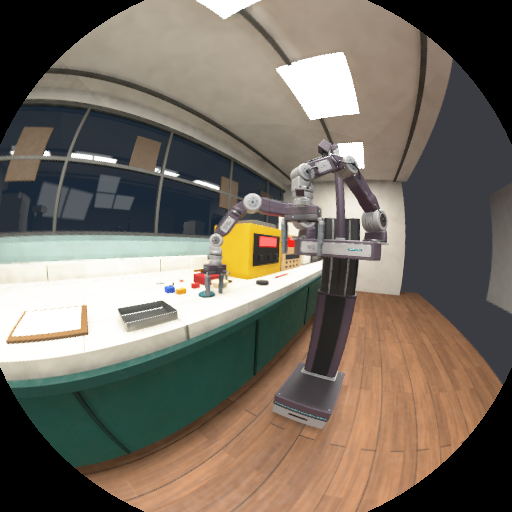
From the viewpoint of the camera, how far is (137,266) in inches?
46.08

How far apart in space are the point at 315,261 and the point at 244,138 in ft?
9.017

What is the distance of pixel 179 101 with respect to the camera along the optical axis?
5.035 feet

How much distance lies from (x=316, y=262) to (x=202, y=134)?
3.195 meters

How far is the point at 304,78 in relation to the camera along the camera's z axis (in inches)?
44.44

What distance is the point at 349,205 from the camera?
4226 millimetres

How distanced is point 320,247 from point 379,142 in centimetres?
341.9

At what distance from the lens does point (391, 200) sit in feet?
11.378

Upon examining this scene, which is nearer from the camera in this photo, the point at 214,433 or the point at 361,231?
the point at 214,433

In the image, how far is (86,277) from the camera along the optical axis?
0.791 meters

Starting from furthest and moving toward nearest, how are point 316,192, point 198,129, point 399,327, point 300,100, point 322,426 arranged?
point 316,192
point 198,129
point 399,327
point 300,100
point 322,426

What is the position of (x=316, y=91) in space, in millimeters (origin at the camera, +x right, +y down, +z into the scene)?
(777, -2113, 1315)

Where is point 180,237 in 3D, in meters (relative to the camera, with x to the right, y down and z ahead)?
(-1.162, -0.285, 2.401)

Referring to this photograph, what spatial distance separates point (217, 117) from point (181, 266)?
244.1 centimetres

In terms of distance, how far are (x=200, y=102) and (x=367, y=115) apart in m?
2.528

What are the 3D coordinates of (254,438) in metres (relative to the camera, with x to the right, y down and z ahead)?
(-0.009, 1.134, 0.599)

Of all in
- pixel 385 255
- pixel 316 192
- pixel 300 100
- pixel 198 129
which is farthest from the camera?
pixel 316 192

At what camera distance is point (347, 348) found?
1600 mm

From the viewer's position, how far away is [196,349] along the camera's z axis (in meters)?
0.494

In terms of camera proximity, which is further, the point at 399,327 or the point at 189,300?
the point at 399,327

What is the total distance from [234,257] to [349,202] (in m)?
4.380

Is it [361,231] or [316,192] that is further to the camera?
[316,192]

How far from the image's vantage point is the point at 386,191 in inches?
138.76
